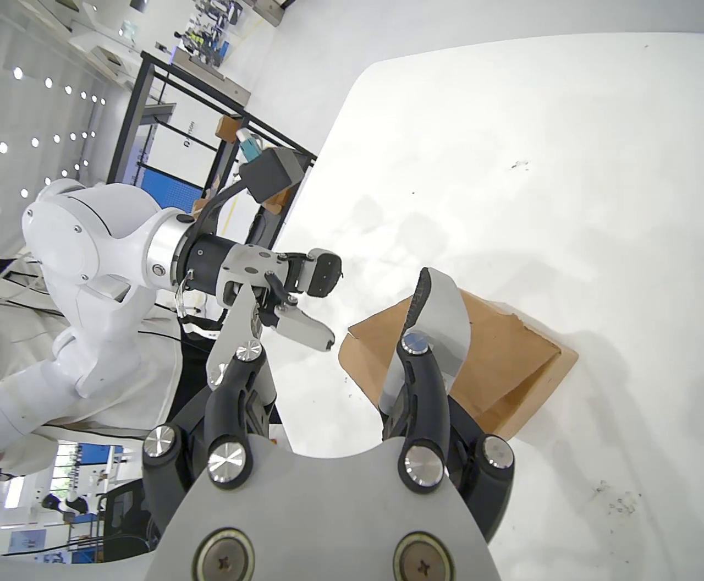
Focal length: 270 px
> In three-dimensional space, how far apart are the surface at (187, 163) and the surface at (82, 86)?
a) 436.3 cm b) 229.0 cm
b
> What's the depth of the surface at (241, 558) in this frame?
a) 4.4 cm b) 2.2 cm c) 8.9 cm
a
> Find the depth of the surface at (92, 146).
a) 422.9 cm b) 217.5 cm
a
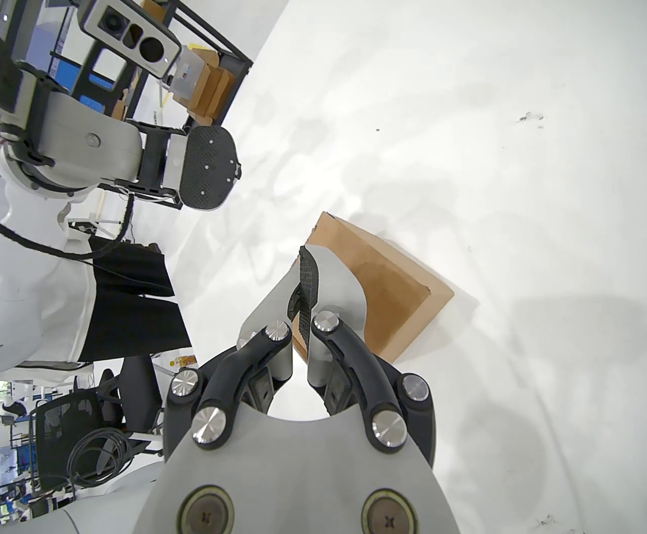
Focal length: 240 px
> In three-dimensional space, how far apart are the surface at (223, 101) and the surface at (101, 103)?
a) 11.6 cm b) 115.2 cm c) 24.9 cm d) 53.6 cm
b
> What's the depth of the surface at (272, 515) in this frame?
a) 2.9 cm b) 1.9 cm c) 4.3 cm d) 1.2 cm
c
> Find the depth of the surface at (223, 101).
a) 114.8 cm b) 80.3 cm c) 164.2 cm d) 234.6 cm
a
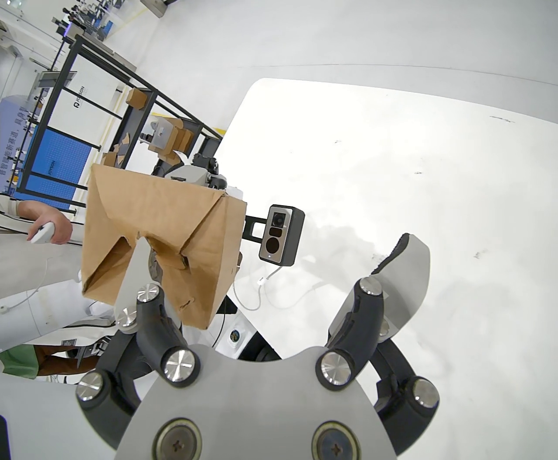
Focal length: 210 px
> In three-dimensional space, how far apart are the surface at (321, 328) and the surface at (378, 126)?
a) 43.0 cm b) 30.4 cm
a
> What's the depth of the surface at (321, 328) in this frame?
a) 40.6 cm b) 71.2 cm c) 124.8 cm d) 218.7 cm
a
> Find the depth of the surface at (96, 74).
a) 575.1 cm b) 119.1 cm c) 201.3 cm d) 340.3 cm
d
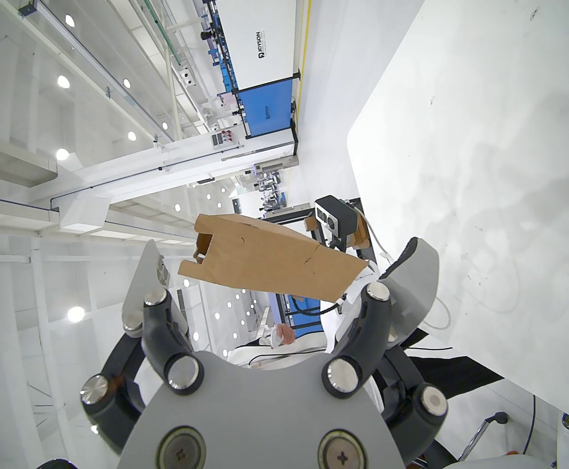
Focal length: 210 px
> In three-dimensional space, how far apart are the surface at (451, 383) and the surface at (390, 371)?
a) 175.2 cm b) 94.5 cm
b
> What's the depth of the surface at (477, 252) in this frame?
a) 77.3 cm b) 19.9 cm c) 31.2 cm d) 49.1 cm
c
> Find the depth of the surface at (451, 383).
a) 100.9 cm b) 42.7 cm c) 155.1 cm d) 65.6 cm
d
